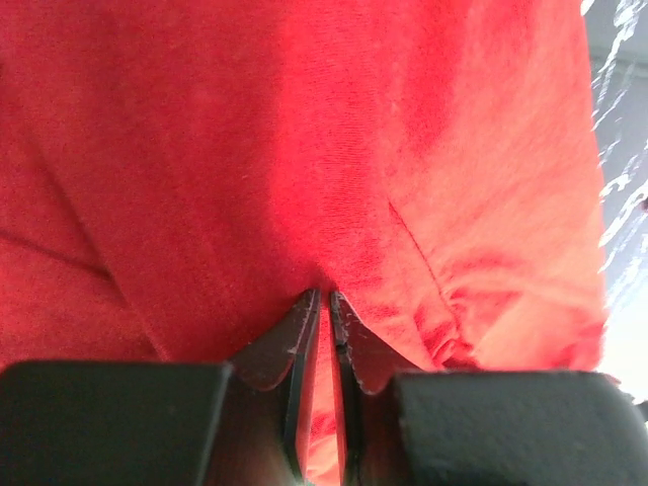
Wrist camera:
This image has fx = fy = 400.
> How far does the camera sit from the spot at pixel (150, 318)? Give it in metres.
I'd estimate 0.117m.
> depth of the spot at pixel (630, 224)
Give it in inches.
Close to 12.2in.
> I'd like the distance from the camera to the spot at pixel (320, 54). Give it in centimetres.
Roughly 10.6cm from the viewpoint.
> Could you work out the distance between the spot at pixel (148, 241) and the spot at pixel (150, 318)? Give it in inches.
1.0in or so.
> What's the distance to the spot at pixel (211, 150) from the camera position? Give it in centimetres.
That's 10.4cm.
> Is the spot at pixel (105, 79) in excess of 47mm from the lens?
yep
